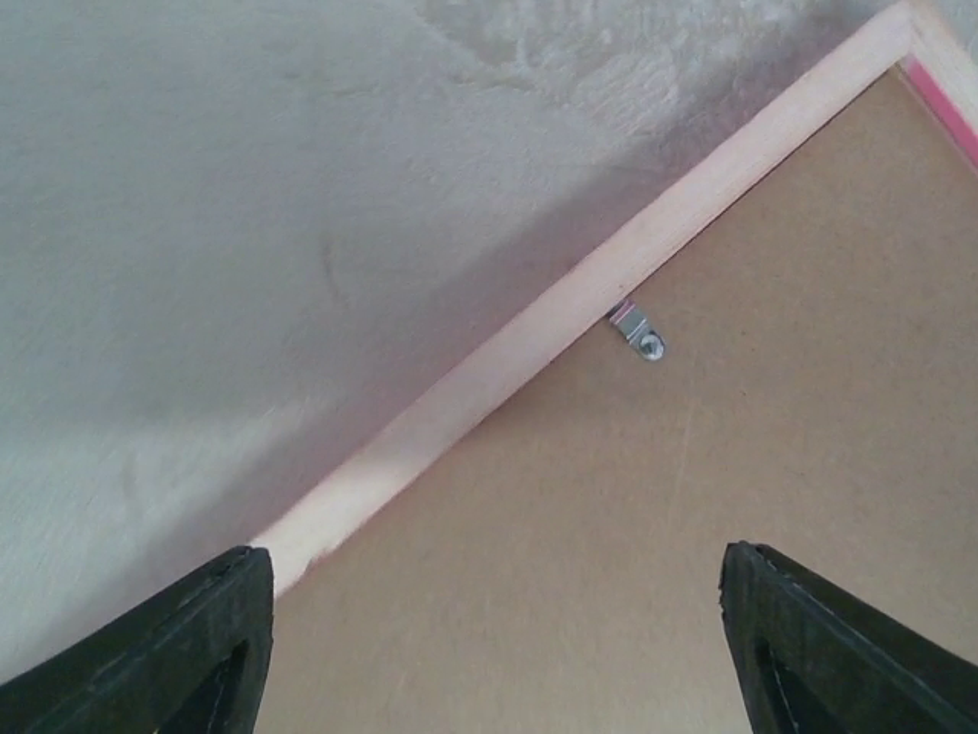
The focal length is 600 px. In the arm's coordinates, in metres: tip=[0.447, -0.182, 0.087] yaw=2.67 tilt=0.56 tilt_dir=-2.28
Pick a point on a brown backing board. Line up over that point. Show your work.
Brown backing board: pixel (531, 592)
Where the gripper would land: (466, 522)
Offset right in the picture ≈ 0.017 m
Offset up in the picture ≈ -0.018 m
Picture right, in the arm's axes = (cos(yaw), sin(yaw)) = (cos(2.67), sin(2.67)) = (-0.891, 0.454)
Picture up, in the arm's axes = (-sin(yaw), cos(yaw)) = (-0.454, -0.891)
Move = offset right · picture right + offset up · picture up = 0.017 · (-0.891, 0.454) + (-0.018) · (-0.454, -0.891) = (-0.007, 0.024) m
New position = tip + move = (0.447, -0.182) + (-0.007, 0.024) = (0.440, -0.158) m
Length of the move = √((-0.007)² + 0.024²) = 0.025 m
Lined up before the move (within 0.02 m)? 0.025 ≥ 0.02, so no
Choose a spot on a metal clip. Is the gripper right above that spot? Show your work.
Metal clip: pixel (627, 317)
Where the gripper would land: (466, 522)
Offset right in the picture ≈ 0.045 m
Offset up in the picture ≈ 0.053 m
Picture right, in the arm's axes = (cos(yaw), sin(yaw)) = (cos(2.67), sin(2.67)) = (-0.891, 0.454)
Picture up, in the arm's axes = (-sin(yaw), cos(yaw)) = (-0.454, -0.891)
Move = offset right · picture right + offset up · picture up = 0.045 · (-0.891, 0.454) + 0.053 · (-0.454, -0.891) = (-0.064, -0.027) m
New position = tip + move = (0.447, -0.182) + (-0.064, -0.027) = (0.383, -0.209) m
Length of the move = √((-0.064)² + (-0.027)²) = 0.069 m
Lined up (within 0.02 m)? 0.069 ≥ 0.02, so no
